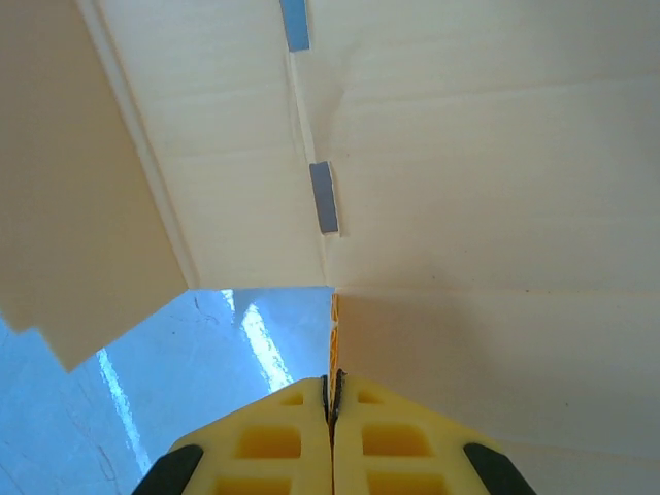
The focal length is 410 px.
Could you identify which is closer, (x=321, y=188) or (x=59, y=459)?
(x=321, y=188)

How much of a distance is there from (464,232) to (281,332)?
0.065 m

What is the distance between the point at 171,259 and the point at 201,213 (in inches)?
0.68

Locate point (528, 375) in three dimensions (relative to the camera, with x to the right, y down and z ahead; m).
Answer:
(0.052, 0.033, 0.104)

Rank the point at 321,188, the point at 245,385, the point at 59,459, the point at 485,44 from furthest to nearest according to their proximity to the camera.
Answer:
the point at 59,459
the point at 245,385
the point at 321,188
the point at 485,44

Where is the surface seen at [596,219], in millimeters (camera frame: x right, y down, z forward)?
(61, -7, 90)

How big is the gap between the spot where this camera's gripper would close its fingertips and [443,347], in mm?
35

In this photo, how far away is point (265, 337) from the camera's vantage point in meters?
0.131

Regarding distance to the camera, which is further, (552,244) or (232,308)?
(232,308)

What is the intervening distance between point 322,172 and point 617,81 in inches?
2.50

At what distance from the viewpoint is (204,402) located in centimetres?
13.6

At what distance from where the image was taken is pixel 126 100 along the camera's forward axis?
9.7 cm

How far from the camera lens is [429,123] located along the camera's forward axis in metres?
0.090

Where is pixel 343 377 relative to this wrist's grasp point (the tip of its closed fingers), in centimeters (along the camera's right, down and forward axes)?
(0.3, -0.7, -0.5)

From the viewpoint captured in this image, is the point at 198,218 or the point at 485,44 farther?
the point at 198,218

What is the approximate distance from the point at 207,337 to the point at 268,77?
8.7cm

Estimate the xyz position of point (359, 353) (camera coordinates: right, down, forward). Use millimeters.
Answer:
(10, 30, 115)

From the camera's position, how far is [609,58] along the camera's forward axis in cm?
7.8

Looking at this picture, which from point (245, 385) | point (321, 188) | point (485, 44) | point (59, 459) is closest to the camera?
point (485, 44)

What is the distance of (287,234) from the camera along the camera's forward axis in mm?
111

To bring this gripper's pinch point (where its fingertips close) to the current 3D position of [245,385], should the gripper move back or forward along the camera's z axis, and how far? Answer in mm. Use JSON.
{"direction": "forward", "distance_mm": 39}

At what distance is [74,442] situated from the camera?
0.151 meters

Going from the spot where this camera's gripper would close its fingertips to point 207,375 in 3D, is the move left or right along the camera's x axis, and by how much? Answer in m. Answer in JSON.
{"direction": "left", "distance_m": 0.041}

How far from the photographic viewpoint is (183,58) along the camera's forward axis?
9.1 cm

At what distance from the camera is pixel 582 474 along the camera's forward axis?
4.01 inches

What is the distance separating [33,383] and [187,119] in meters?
0.132
